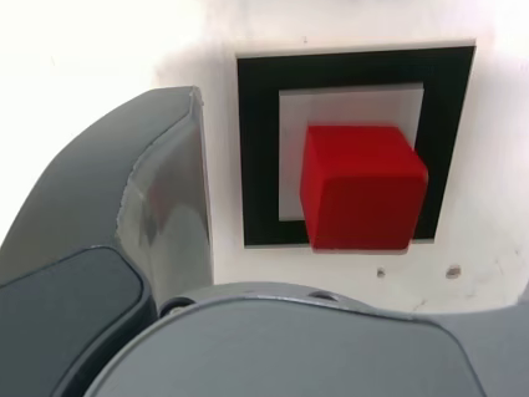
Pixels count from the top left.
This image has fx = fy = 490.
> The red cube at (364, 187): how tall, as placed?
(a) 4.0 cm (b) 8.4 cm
(a)
